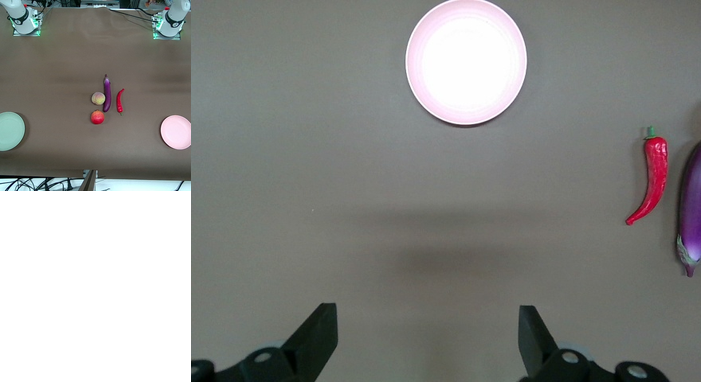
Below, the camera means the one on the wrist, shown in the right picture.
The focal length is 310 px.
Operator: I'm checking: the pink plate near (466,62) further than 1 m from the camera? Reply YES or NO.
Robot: NO
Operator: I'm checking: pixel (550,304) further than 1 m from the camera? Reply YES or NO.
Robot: NO
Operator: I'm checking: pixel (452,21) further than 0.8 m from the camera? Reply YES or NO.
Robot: NO
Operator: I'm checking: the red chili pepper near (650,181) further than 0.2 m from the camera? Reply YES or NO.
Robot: YES
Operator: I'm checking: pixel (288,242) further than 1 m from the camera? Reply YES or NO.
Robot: NO
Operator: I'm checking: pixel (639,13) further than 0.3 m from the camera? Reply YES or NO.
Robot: YES
